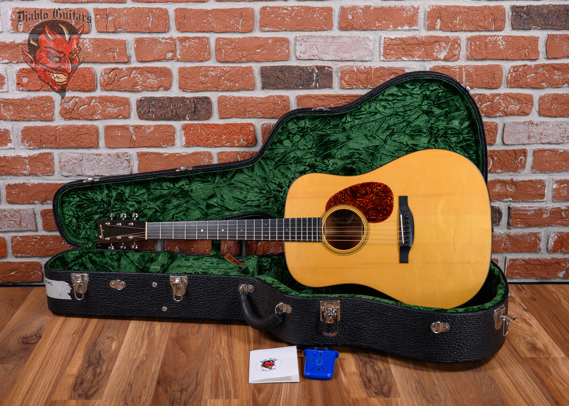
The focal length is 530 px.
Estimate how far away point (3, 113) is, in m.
1.526
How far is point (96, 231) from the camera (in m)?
1.497
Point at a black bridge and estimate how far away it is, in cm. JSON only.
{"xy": [405, 229], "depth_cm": 132.3}
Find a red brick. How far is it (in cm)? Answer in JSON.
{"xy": [379, 17], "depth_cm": 146.4}
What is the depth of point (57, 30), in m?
1.477
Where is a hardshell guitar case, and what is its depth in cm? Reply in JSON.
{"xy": [263, 194], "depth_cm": 147.8}
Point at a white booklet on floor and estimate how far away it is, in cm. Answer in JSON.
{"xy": [273, 365], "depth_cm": 123.6}
